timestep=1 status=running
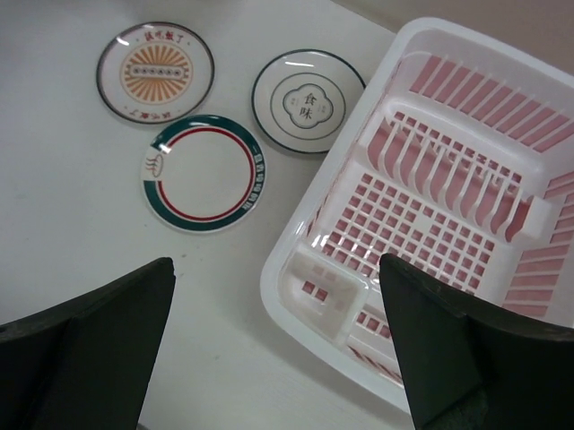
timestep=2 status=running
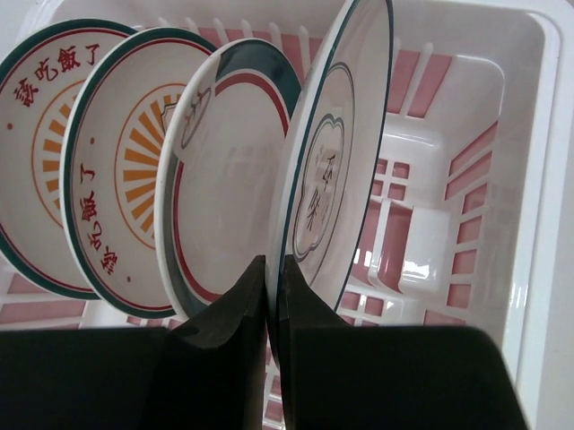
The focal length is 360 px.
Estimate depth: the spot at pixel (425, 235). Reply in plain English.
The estimated depth of the spot at pixel (425, 235) from the camera is 248 mm.

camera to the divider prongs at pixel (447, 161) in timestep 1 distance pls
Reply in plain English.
The divider prongs at pixel (447, 161) in timestep 1 lies at roughly 521 mm from the camera.

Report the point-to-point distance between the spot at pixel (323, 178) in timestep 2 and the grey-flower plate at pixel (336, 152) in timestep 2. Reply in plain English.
The estimated distance from the grey-flower plate at pixel (336, 152) in timestep 2 to the spot at pixel (323, 178) in timestep 2 is 18 mm.

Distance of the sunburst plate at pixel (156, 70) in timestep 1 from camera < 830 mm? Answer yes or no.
yes

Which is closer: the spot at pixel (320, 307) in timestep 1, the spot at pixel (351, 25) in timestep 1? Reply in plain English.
The spot at pixel (320, 307) in timestep 1 and the spot at pixel (351, 25) in timestep 1 differ in depth, and the closer of them is the spot at pixel (320, 307) in timestep 1.

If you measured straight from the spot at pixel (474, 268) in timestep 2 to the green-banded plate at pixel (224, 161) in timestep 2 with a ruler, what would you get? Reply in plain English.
The 3D distance between the spot at pixel (474, 268) in timestep 2 and the green-banded plate at pixel (224, 161) in timestep 2 comes to 153 mm.

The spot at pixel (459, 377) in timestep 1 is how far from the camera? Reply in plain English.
The spot at pixel (459, 377) in timestep 1 sits 80 mm from the camera.

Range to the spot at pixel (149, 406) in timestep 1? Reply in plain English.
Relative to the camera, the spot at pixel (149, 406) in timestep 1 sits at a depth of 446 mm.

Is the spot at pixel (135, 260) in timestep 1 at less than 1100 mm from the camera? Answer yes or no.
yes

